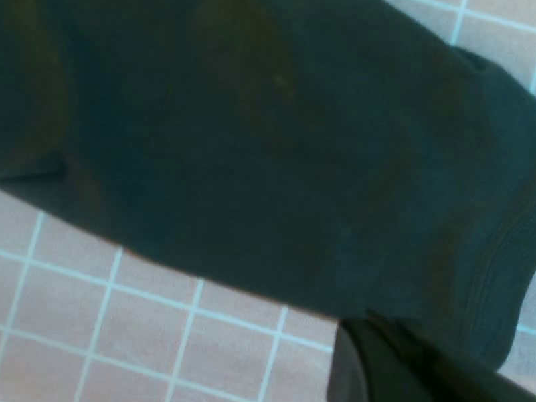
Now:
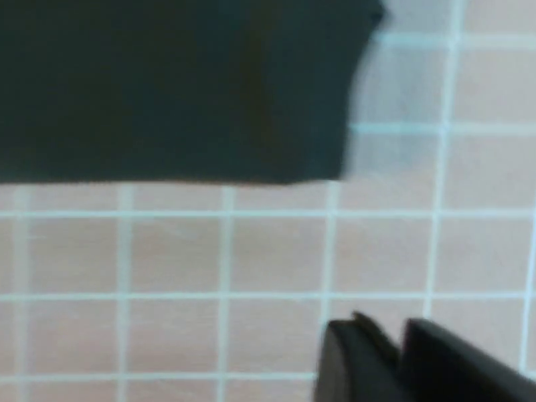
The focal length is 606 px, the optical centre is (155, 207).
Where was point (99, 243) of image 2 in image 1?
[250, 350]
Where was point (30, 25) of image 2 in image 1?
[245, 165]
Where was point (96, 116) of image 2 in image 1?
[277, 247]
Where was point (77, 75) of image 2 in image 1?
[271, 211]
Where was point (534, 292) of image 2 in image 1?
out of view
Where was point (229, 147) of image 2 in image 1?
[380, 301]
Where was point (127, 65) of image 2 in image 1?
[312, 215]
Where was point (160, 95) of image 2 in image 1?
[333, 245]
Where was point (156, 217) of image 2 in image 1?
[303, 342]
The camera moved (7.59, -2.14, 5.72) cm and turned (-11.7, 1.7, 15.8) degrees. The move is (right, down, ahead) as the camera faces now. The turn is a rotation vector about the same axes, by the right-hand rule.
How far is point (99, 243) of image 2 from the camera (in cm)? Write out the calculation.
In image 1: (250, 350)
Lens distortion: small
Corrected for the turn = (250, 350) rotated by (11.7, -1.7, -15.8) degrees = (248, 197)
Parallax in x = 248 - 99 = 149 px
Pixels from centre = 248 - 155 = 93 px
Depth = (focal length · move right - pixels from centre · move ahead) / parallax = (606 · 7.59 - 93 · 5.72) / 149 = (4599.54 - 531.96) / 149 = 4067.58 / 149 = 27.3 cm
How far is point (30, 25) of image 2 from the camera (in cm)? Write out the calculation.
In image 1: (245, 165)
Lens distortion: small
Corrected for the turn = (245, 165) rotated by (11.7, -1.7, -15.8) degrees = (197, 17)
Parallax in x = 197 - 30 = 167 px
Pixels from centre = 197 - 155 = 42 px
Depth = (focal length · move right - pixels from centre · move ahead) / parallax = (606 · 7.59 - 42 · 5.72) / 167 = (4599.54 - 240.24) / 167 = 4359.3 / 167 = 26.1 cm
